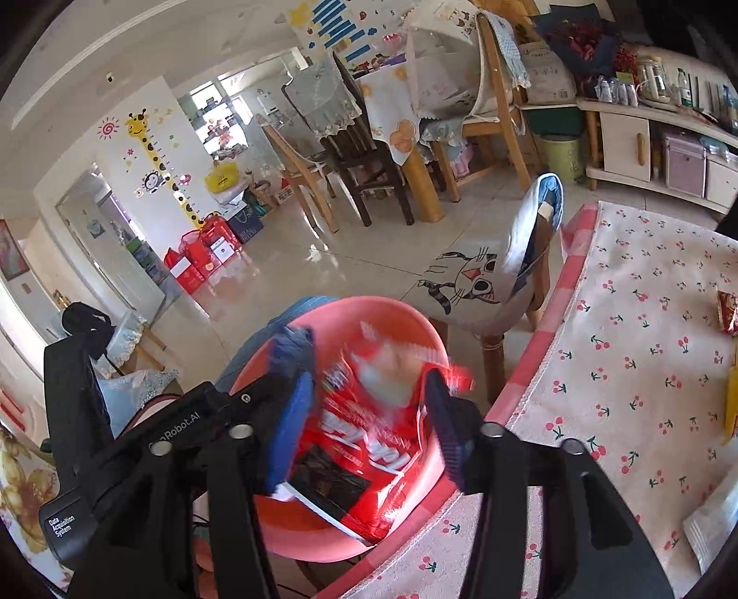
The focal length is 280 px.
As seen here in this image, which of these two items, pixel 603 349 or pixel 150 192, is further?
pixel 150 192

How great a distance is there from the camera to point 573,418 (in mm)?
148

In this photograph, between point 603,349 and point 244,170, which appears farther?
point 244,170

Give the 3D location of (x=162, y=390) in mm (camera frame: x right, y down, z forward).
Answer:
(-534, 220, 560)

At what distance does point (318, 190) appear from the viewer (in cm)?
160.8

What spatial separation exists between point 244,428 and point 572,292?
0.901 ft

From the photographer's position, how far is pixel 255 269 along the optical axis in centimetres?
204.1

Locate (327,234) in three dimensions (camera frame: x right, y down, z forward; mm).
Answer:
(-288, -463, 1818)

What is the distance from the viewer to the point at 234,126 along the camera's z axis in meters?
3.058

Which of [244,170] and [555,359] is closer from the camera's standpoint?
[555,359]

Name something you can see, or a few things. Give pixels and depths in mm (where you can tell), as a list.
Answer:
- cherry-print cloth [646,345]
- cat-print chair [480,286]: 538 mm
- basin [429,470]: 129 mm
- blurred red snack packet [369,437]

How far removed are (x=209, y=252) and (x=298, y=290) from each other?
1.589m

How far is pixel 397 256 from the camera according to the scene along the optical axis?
4.195 ft

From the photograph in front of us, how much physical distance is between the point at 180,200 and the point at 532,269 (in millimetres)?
3185

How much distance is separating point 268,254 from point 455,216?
1.495 m

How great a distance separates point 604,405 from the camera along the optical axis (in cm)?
14.0

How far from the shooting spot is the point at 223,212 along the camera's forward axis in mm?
2647

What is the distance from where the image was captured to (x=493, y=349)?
506 mm
